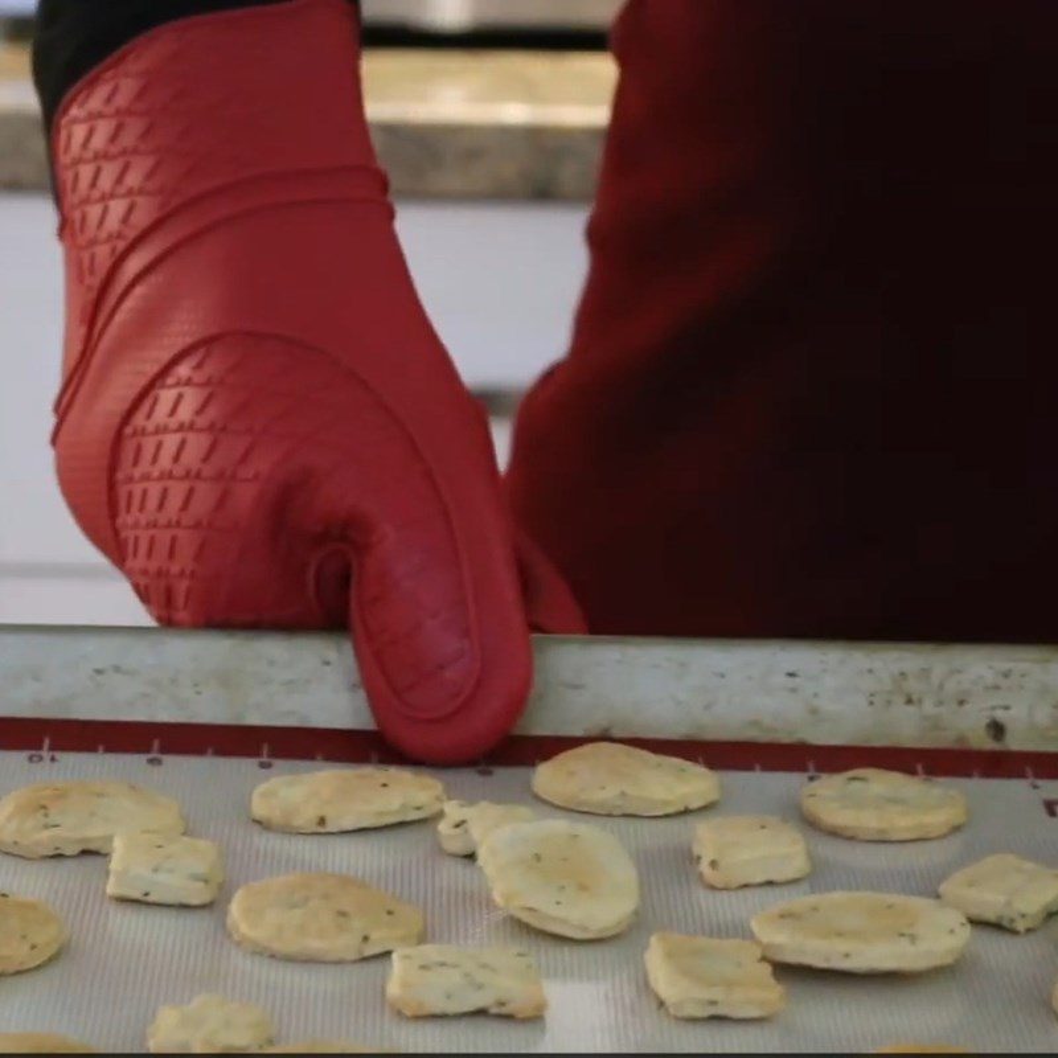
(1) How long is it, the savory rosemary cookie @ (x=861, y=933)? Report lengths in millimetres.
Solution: The longest measurement of the savory rosemary cookie @ (x=861, y=933) is around 50 millimeters.
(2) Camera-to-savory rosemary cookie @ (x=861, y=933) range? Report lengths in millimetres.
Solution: The photo places the savory rosemary cookie @ (x=861, y=933) at a depth of 690 millimeters.
